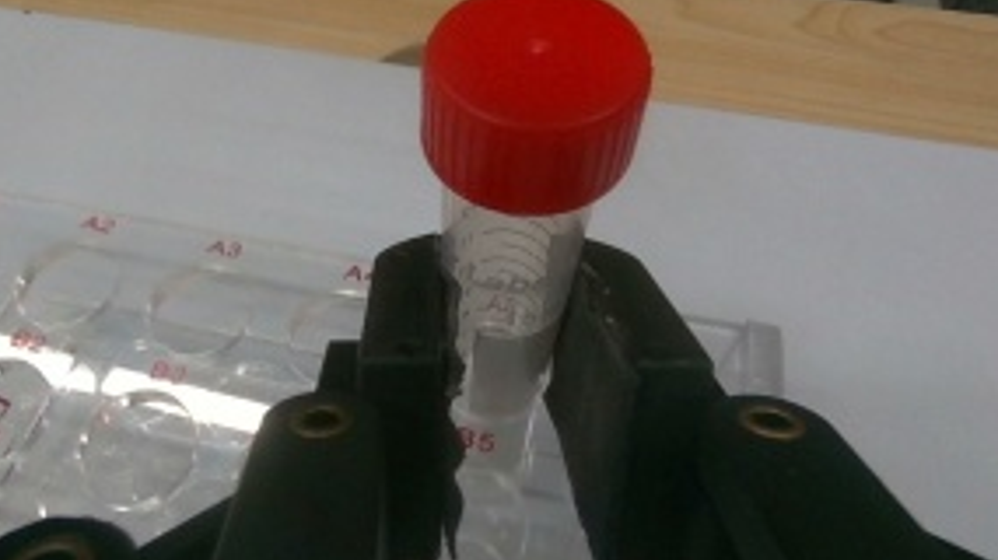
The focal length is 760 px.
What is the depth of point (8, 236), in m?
0.132
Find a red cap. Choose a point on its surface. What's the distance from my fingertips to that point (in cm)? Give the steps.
Where the fingertips would meet: at (486, 305), depth: about 11.2 cm
Red cap: at (537, 71), depth: about 5.5 cm
Forward = object depth - fingertip depth = 5.5 - 11.2 = -5.7 cm
Right of the fingertips: about -0.1 cm
Down from the fingertips: about -2.0 cm
Total distance = sqrt(forward^2 + right^2 + down^2) = sqrt((-5.7)^2 + (-0.1)^2 + (-2.0)^2) = 6.0 cm
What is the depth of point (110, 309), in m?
0.124
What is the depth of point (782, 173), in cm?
22.9
